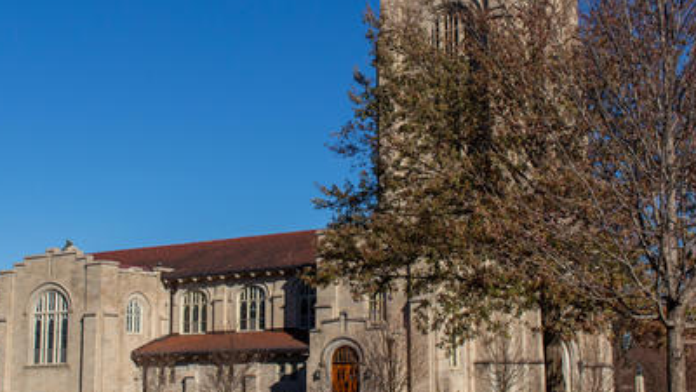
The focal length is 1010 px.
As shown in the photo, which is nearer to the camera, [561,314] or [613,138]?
[613,138]

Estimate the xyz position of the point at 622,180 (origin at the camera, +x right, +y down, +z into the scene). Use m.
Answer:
(4.72, -0.28, 17.58)

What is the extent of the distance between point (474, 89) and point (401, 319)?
24.6 metres

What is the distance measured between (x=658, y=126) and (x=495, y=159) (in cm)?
539

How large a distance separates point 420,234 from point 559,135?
4.28m

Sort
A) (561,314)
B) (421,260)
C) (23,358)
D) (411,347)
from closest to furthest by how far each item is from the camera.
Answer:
(561,314) → (421,260) → (411,347) → (23,358)

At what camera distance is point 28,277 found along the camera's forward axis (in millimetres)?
54167

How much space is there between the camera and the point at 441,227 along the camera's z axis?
20.9m

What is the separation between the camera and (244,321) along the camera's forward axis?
5341 centimetres

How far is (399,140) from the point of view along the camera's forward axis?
76.9 ft

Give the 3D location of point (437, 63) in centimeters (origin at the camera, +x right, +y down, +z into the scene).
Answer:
(208, -307, 2338)

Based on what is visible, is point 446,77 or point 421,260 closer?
point 446,77

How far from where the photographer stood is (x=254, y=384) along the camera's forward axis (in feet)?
158

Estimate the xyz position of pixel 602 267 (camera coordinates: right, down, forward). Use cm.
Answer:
(441, 123, 1769)

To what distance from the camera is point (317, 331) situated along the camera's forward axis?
46135 mm

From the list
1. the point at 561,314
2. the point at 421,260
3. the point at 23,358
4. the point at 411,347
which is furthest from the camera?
the point at 23,358

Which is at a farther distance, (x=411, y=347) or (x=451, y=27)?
(x=411, y=347)

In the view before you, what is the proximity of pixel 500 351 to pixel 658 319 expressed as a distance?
1037 inches

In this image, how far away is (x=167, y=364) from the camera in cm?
5090

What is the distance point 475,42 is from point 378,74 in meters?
4.15

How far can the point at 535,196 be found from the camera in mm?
19207

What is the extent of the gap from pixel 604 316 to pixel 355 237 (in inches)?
247

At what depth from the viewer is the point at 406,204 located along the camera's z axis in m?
22.9
